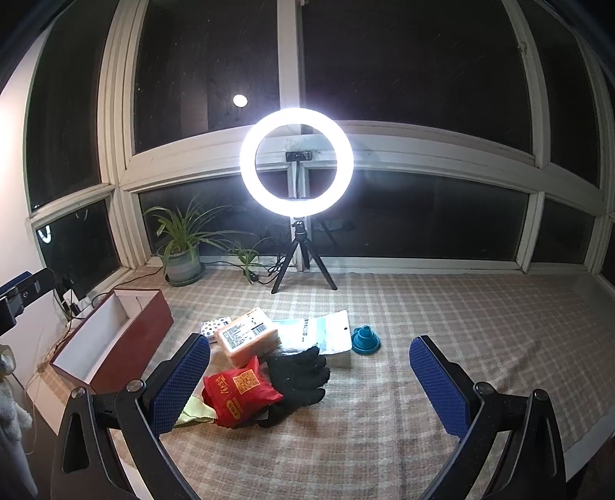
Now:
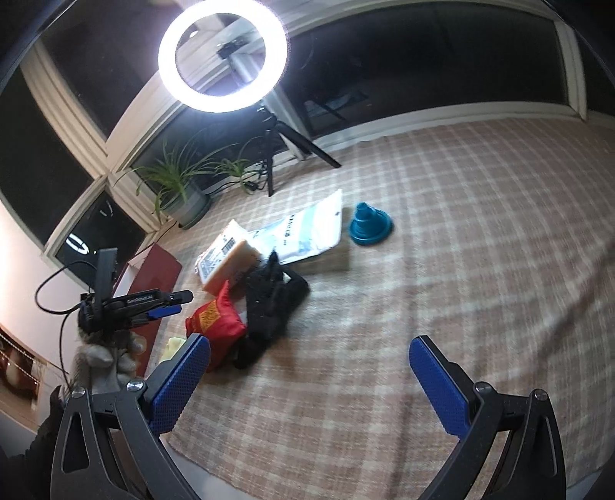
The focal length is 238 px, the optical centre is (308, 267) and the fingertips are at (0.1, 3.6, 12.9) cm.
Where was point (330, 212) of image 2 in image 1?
[339, 326]
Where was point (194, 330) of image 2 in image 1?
[223, 390]
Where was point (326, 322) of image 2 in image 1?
[338, 399]
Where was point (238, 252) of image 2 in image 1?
[268, 337]
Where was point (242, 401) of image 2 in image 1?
[269, 453]
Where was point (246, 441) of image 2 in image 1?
[275, 483]
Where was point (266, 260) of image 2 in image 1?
[284, 348]
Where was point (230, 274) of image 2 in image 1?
[257, 352]
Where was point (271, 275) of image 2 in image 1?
[315, 362]
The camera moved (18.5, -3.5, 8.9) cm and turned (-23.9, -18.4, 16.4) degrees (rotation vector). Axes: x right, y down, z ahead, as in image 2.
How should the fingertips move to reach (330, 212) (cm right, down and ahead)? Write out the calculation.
Match in image 1: (339, 326)
Lens distortion: small
Without the rotation = (339, 326) rotated by (23.9, 18.4, -16.4) degrees = (425, 202)
Shift in x = 425 - 330 = 95 px
Pixels from centre = 425 - 308 = 117 px
Depth = (focal length * move right - pixels from centre * move ahead) / shift = (238 * 18.5 - 117 * 8.9) / 95 = (4403 - 1041.3) / 95 = 3361.7 / 95 = 35.4 cm
Right of the camera ~ 3.4 cm
Down from the camera ~ -8.4 cm
Offset = (right, down, depth) - fingertips = (3.4, -8.4, 35.4) - (0.1, 3.6, 12.9) = (3.3, -12.0, 22.5) cm
Between the fingers? no
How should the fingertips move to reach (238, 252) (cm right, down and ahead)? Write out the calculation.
Match in image 1: (268, 337)
Lens distortion: small
Without the rotation = (268, 337) rotated by (23.9, 18.4, -16.4) degrees = (352, 233)
Shift in x = 352 - 238 = 114 px
Pixels from centre = 352 - 308 = 44 px
Depth = (focal length * move right - pixels from centre * move ahead) / shift = (238 * 18.5 - 44 * 8.9) / 114 = (4403 - 391.6) / 114 = 4011.4 / 114 = 35.2 cm
Right of the camera ~ -10.8 cm
Down from the camera ~ -2.3 cm
Offset = (right, down, depth) - fingertips = (-10.8, -2.3, 35.2) - (0.1, 3.6, 12.9) = (-10.9, -5.9, 22.3) cm
Between the fingers? no
